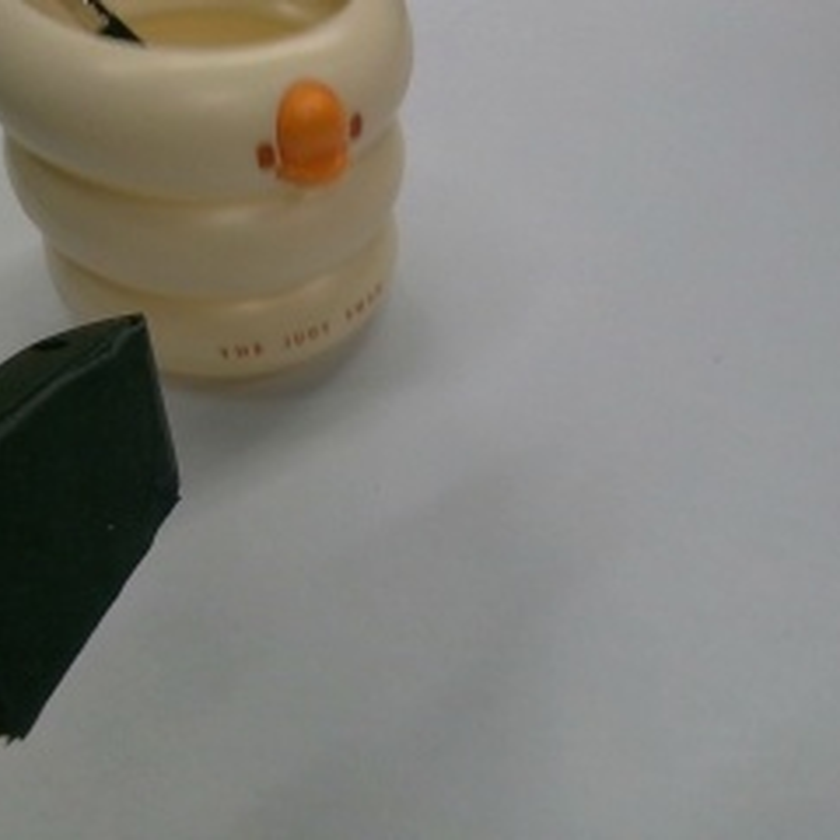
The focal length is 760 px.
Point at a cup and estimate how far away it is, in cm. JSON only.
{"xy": [204, 141], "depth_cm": 15.2}
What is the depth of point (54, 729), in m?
0.161
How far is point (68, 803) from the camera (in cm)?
15.3
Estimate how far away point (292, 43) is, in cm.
15.6
